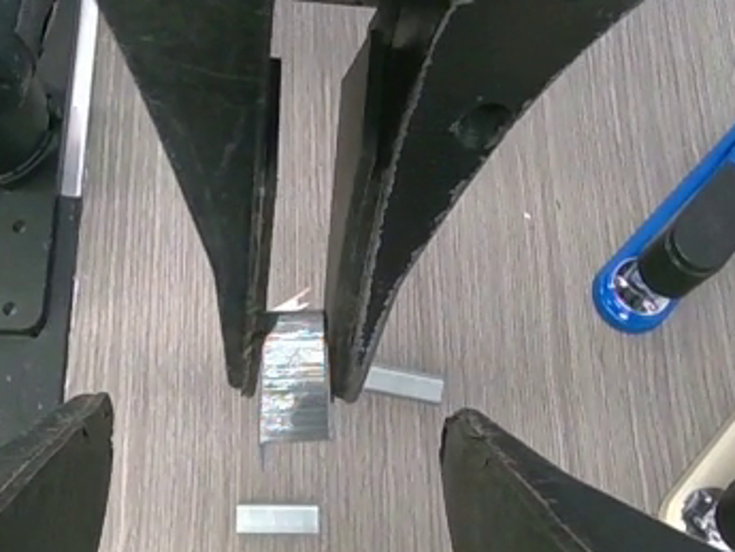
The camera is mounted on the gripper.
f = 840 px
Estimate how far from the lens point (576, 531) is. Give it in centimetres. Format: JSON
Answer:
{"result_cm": 8.9}
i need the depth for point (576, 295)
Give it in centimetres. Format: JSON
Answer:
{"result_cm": 40.8}
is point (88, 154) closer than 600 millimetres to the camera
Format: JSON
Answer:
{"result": true}
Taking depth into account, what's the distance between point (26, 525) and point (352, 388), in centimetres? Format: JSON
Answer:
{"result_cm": 8.3}
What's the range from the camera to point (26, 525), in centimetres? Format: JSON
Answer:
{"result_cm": 9.9}
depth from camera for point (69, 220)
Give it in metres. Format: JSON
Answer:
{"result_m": 0.387}
